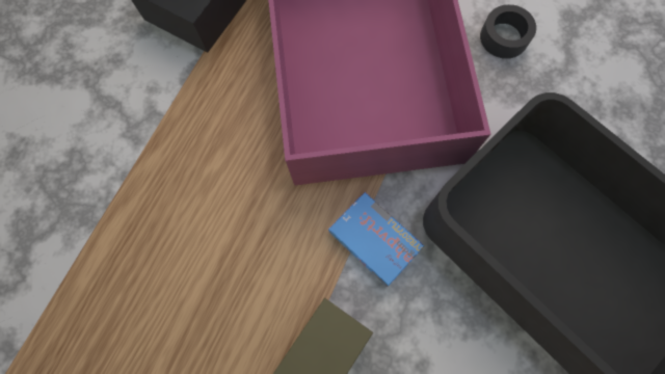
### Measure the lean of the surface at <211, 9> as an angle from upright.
Approx. 1°

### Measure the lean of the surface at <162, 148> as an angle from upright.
Approx. 90°

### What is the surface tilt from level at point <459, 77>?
Approx. 90°

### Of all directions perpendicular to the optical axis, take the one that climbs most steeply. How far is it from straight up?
Approx. 74°

